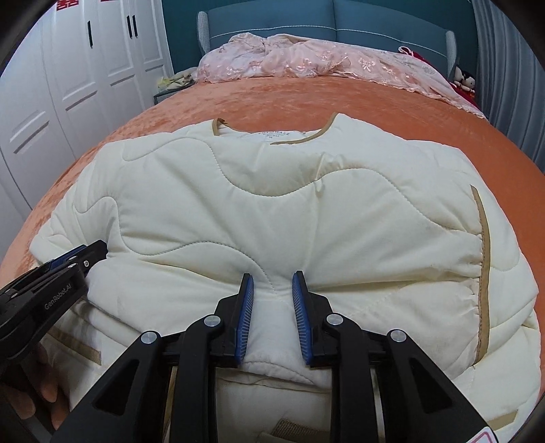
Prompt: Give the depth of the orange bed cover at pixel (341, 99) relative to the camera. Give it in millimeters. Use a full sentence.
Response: The image puts the orange bed cover at pixel (341, 99) at a depth of 440mm.

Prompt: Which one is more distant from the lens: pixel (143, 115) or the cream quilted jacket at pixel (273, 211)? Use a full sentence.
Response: As for pixel (143, 115) and the cream quilted jacket at pixel (273, 211), the farther away is pixel (143, 115).

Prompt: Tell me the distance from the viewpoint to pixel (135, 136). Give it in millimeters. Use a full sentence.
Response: The scene depth at pixel (135, 136) is 402mm.

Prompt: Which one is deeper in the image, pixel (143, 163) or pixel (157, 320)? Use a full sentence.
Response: Measured from the camera, the farther of pixel (157, 320) and pixel (143, 163) is pixel (143, 163).

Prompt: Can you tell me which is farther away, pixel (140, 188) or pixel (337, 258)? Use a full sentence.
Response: Between pixel (140, 188) and pixel (337, 258), the one lying at greater depth is pixel (140, 188).

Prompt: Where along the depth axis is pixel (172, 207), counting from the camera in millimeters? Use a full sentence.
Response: The camera sees pixel (172, 207) at a depth of 127mm.

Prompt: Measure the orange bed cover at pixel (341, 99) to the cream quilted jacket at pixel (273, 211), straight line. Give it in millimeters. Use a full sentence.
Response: The actual distance between the orange bed cover at pixel (341, 99) and the cream quilted jacket at pixel (273, 211) is close to 479mm.

